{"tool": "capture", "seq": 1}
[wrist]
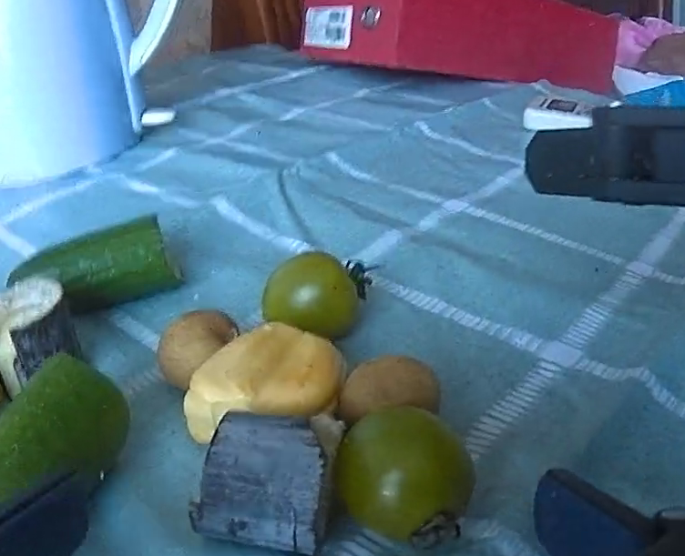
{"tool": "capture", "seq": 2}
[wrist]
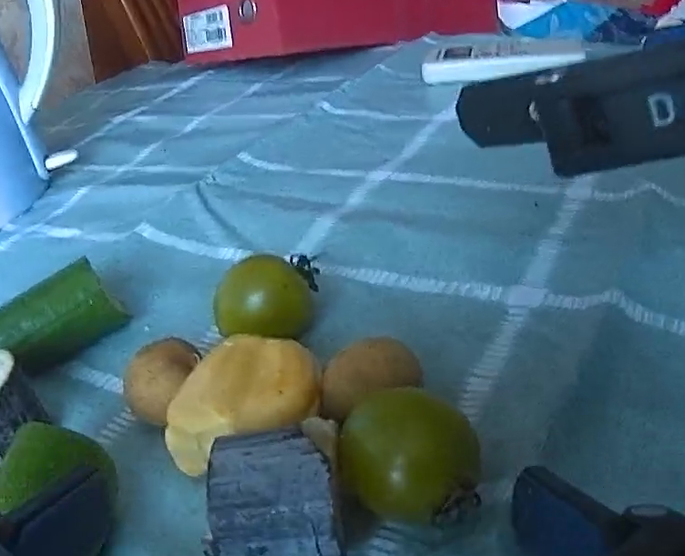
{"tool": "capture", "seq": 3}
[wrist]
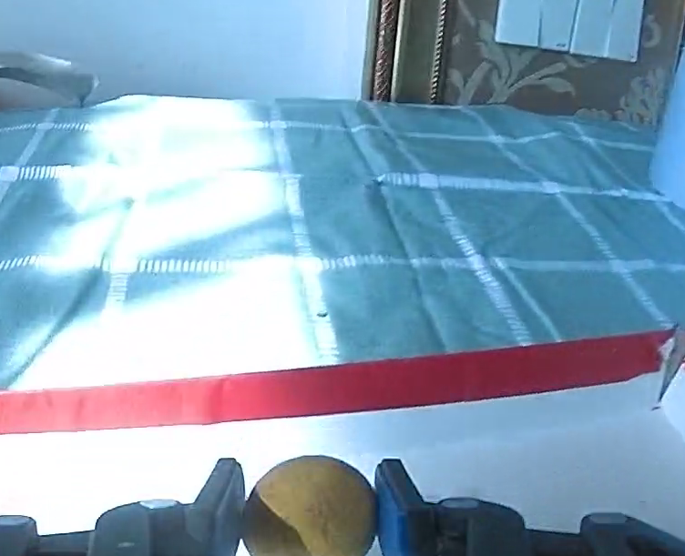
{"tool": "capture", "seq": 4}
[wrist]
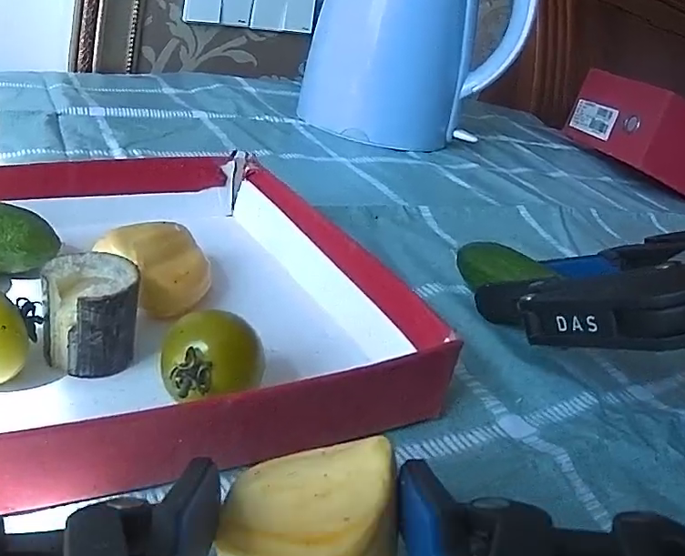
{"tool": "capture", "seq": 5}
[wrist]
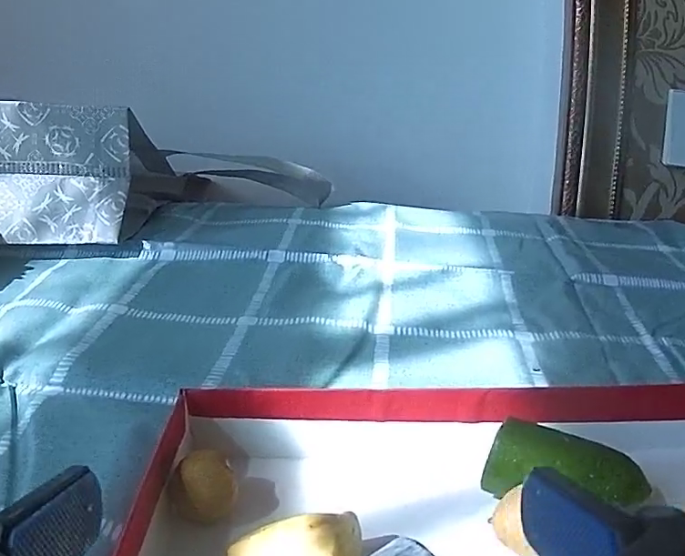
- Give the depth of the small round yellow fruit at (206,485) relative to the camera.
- Looking through the camera, the small round yellow fruit at (206,485) is about 25.2 cm away.
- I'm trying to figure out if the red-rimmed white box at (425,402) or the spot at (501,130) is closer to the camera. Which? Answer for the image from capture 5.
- Weighing the red-rimmed white box at (425,402) against the spot at (501,130) for camera distance, the nearer is the red-rimmed white box at (425,402).
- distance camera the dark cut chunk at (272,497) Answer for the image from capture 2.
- Looking through the camera, the dark cut chunk at (272,497) is about 14.7 cm away.
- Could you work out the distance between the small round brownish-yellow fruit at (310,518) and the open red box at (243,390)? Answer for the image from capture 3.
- The actual distance between the small round brownish-yellow fruit at (310,518) and the open red box at (243,390) is close to 8.0 cm.
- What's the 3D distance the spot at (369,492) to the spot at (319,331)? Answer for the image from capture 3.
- distance from the spot at (369,492) to the spot at (319,331) is roughly 15.3 cm
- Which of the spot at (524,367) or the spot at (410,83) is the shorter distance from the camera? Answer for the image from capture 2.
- Of the spot at (524,367) and the spot at (410,83), the camera is closer to the spot at (524,367).
